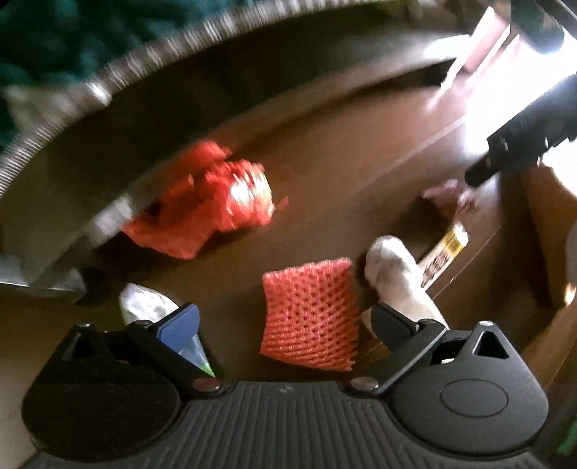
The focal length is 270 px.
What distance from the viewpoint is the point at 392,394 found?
55mm

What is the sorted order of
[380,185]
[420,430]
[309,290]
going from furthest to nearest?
[380,185] > [309,290] > [420,430]

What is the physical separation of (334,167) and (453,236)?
0.152 m

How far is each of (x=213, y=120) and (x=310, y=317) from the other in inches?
6.92

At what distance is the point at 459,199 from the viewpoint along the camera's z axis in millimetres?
239

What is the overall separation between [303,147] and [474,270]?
242 millimetres

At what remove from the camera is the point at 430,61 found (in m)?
0.224

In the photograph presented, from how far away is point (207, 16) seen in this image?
0.234ft

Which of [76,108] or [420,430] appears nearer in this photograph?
[420,430]

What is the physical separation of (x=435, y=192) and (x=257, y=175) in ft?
0.649

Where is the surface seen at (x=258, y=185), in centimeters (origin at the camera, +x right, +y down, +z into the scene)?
(-2.3, -4.7, 22.9)

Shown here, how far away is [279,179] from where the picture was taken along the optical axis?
0.896ft

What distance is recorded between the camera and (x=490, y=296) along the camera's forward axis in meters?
0.247

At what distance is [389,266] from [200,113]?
19.3cm

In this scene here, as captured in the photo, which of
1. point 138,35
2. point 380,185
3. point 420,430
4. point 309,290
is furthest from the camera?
point 380,185

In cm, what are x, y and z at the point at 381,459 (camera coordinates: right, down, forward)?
(1.8, 4.2, 3.6)

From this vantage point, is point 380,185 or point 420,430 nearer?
point 420,430

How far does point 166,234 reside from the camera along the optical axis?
220mm

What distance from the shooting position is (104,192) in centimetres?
15.0

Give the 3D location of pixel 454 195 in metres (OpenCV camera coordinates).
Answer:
(0.183, -0.048, 0.247)

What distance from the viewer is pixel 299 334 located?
0.224 metres

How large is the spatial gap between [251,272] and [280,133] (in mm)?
155
